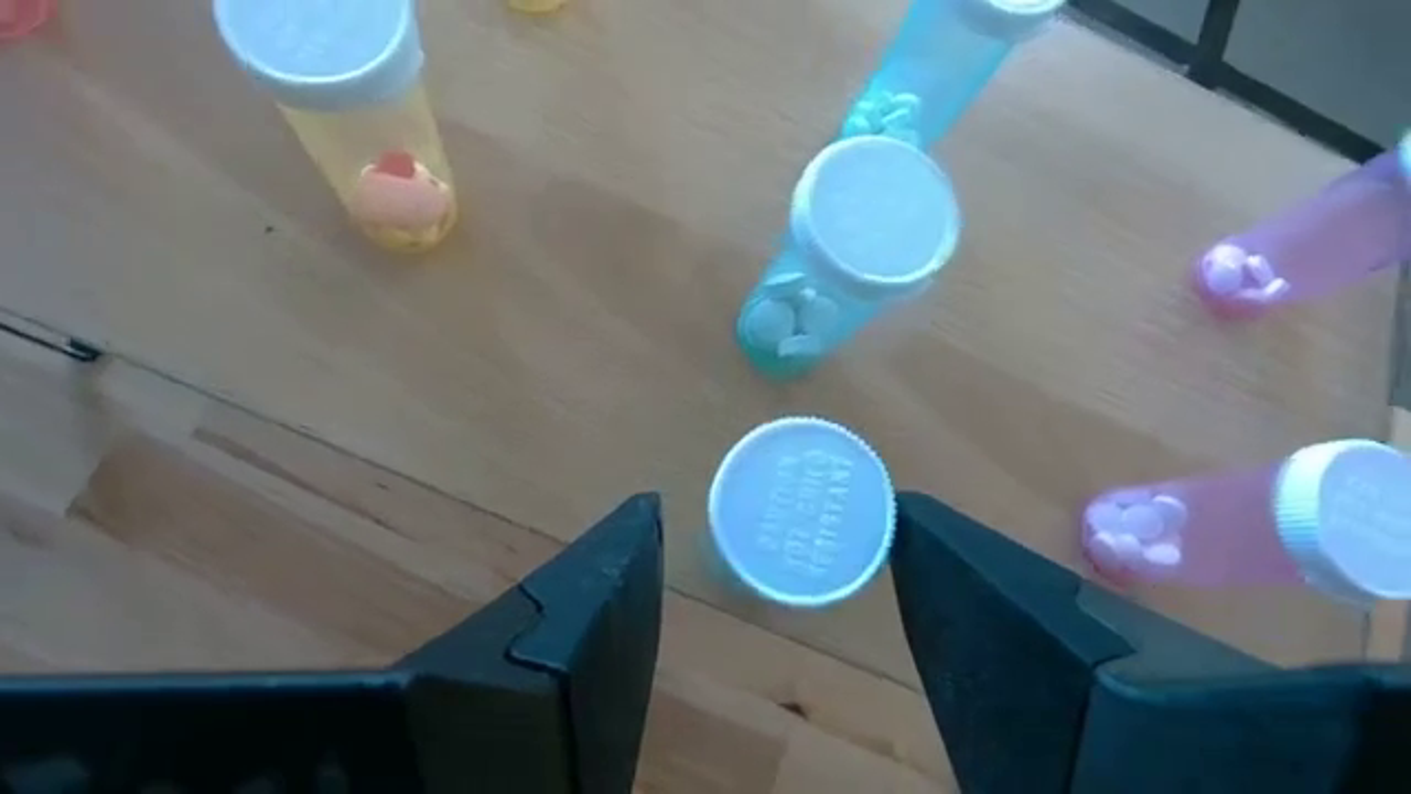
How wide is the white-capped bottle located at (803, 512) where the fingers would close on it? The real width of the white-capped bottle located at (803, 512) is roughly 1.0 in.
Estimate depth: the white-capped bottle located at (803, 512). The depth of the white-capped bottle located at (803, 512) is 3.8 in.
